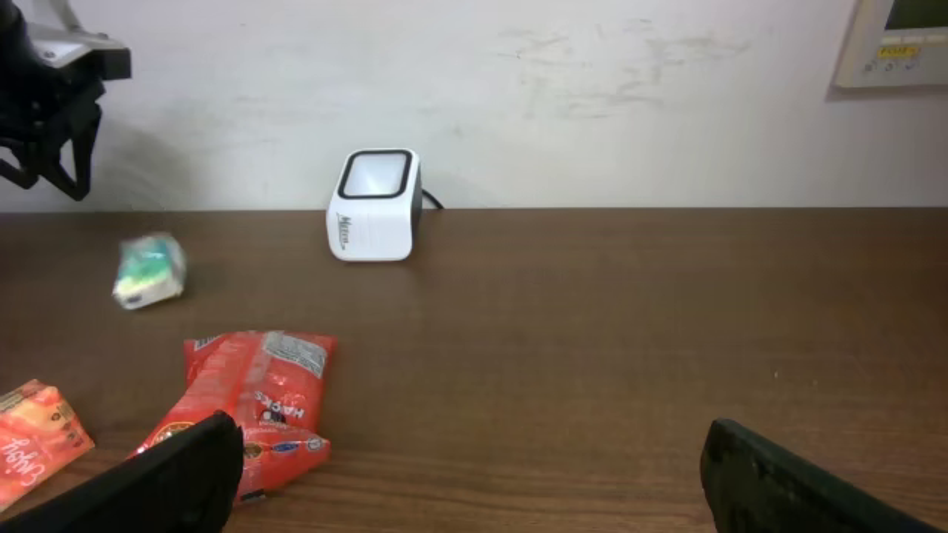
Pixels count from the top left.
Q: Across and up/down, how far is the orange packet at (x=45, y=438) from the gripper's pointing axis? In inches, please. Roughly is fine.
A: left by 10 in, down by 6 in
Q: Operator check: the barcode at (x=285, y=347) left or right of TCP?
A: left
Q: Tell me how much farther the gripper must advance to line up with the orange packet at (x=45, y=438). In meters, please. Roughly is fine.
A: 0.14 m
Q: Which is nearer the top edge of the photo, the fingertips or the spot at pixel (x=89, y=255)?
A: the spot at pixel (x=89, y=255)
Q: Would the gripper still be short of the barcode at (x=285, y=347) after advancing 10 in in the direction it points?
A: no
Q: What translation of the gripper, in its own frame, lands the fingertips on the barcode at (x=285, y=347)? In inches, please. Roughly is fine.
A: left by 5 in, down by 5 in, forward by 8 in
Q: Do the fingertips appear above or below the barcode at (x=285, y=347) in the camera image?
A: below
